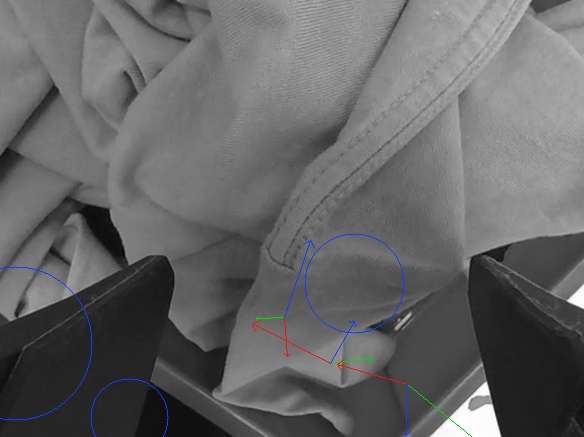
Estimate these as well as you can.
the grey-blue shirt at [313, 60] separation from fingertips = 60 mm
